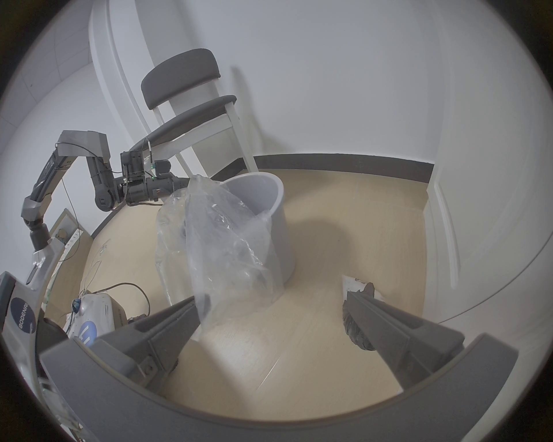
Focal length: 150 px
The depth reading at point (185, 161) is 76.3 centimetres.
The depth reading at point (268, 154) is 85.4 centimetres.
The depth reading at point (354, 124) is 50.0 centimetres.
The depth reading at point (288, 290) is 36.3 centimetres.
